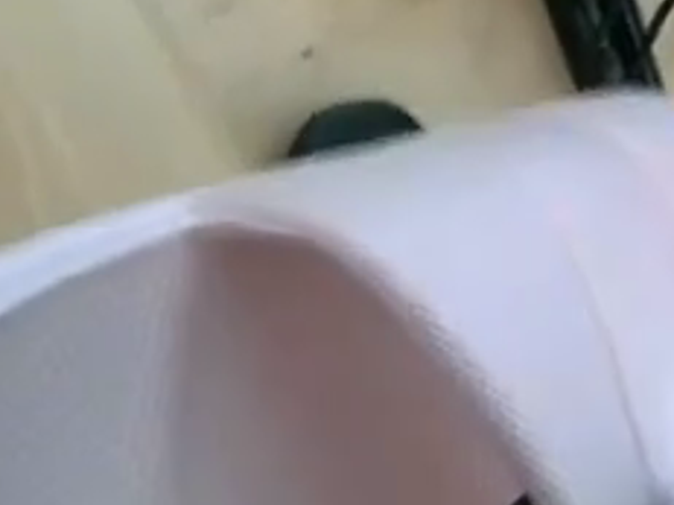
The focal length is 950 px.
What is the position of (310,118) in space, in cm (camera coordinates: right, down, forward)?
(-1.0, -6.2, 46.5)

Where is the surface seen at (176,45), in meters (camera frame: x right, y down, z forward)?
(-0.062, -0.084, 0.425)

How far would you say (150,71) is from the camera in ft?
1.222

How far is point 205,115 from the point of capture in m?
0.387

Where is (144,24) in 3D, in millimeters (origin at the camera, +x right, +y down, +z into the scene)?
(-66, -81, 373)

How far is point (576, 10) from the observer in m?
0.592

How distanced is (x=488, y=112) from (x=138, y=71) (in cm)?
24.5

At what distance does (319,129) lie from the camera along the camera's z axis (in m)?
0.456

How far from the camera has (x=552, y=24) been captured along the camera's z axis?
60.1 centimetres

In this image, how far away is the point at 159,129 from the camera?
1.226 feet

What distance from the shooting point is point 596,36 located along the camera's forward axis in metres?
0.603

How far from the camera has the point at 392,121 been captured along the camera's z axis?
0.477 m

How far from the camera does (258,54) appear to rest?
455mm
